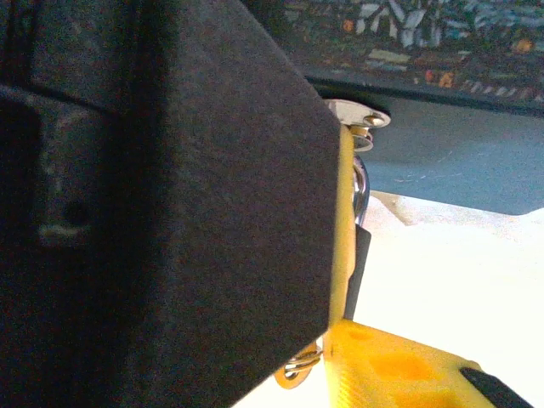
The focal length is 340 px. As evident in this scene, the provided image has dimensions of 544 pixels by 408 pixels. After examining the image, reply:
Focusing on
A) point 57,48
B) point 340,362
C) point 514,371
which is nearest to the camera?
point 57,48

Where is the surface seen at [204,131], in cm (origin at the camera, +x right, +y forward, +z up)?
(-0.8, 3.8, 0.9)

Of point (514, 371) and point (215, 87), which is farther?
point (514, 371)

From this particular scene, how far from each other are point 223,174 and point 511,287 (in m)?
0.135

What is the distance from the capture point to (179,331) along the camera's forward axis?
37 millimetres

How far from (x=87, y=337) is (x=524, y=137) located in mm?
96

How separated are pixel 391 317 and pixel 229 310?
105 millimetres

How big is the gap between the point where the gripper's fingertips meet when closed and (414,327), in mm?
64

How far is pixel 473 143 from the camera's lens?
0.281 feet

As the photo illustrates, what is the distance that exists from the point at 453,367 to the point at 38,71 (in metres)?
0.079

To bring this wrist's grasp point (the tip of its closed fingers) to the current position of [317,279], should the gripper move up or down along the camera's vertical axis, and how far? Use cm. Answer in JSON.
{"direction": "up", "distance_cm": 2.4}

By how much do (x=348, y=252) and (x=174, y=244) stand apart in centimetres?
3.7

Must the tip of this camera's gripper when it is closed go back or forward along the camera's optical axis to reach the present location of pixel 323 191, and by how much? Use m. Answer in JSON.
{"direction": "back", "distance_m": 0.038}

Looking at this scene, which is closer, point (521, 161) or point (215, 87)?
point (215, 87)

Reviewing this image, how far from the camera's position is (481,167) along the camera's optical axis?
9.8 cm

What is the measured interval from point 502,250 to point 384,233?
0.150ft

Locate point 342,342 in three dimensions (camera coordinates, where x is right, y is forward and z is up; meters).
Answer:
(0.016, 0.075, -0.031)

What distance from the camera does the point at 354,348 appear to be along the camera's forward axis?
72 mm

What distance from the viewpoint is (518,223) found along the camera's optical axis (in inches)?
5.19

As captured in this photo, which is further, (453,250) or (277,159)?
(453,250)

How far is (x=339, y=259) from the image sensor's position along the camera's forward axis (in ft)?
0.195

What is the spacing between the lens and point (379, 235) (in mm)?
136

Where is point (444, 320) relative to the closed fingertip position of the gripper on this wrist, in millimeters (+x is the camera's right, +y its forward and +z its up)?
(65, 33, -8)

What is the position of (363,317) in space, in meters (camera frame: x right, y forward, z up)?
(0.035, 0.129, -0.043)

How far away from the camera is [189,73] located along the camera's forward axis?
0.120 feet

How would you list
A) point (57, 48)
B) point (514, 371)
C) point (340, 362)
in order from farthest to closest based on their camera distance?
point (514, 371) → point (340, 362) → point (57, 48)

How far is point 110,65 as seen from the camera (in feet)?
0.120
